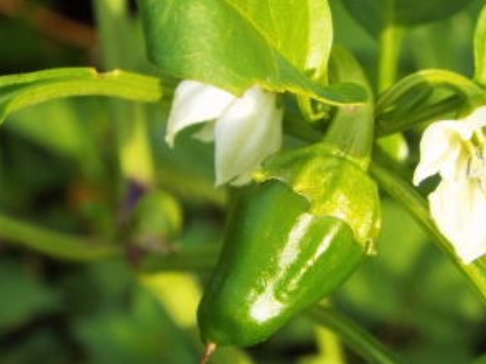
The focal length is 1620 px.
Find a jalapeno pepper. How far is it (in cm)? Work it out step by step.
Pixel: (294, 236)
Opposite edges: (211, 351), (369, 104)
Apparent size = sqrt((369 - 211)^2 + (351 - 104)^2) = 293 px
Actual size ≈ 4.0 cm
Depth = focal length * actual size / apparent size = 1620 * 4.0 / 293 = 22.1 cm
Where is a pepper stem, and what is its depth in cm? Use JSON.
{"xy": [353, 132], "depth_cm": 22.8}
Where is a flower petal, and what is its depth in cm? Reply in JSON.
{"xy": [468, 216], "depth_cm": 23.6}
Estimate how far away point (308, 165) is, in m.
0.223
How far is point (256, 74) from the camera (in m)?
0.205
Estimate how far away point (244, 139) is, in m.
0.245
